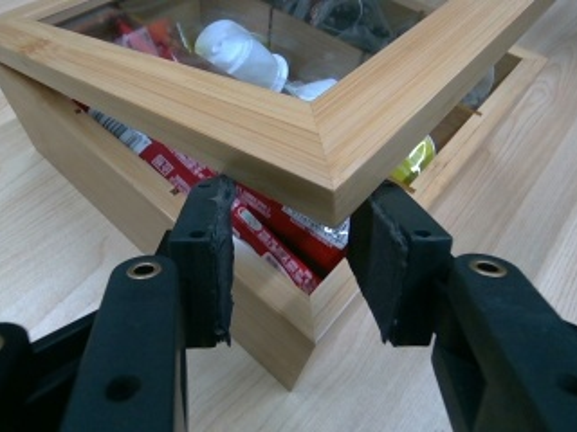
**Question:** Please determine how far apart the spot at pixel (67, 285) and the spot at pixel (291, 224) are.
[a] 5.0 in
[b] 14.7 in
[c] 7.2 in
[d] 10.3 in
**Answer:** [a] 5.0 in

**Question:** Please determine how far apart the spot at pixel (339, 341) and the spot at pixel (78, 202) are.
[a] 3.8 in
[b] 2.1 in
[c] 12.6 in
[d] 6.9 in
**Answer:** [d] 6.9 in

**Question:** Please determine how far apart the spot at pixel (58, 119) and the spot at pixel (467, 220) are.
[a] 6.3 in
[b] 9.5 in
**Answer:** [b] 9.5 in

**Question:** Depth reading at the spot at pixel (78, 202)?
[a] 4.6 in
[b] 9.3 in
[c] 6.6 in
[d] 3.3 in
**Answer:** [b] 9.3 in

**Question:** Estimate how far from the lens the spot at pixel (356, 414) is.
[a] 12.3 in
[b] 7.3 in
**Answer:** [b] 7.3 in

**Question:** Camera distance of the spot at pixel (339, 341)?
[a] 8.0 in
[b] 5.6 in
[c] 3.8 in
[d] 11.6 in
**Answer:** [a] 8.0 in

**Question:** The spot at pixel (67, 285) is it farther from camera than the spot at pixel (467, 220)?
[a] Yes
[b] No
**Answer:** [b] No

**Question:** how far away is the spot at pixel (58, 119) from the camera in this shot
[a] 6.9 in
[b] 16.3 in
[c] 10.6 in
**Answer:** [a] 6.9 in

